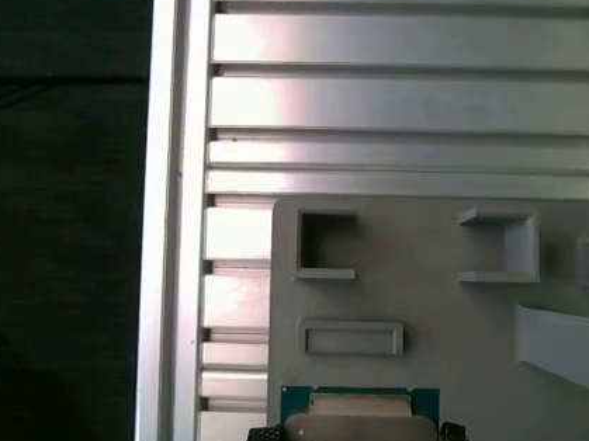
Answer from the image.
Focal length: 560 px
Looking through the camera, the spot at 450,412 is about 0.31 m away.
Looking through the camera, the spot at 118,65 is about 1.24 m away.
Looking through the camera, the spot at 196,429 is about 0.33 m away.
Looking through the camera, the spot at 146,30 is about 1.24 m away.
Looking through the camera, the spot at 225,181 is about 0.34 m away.
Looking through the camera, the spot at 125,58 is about 1.24 m away.
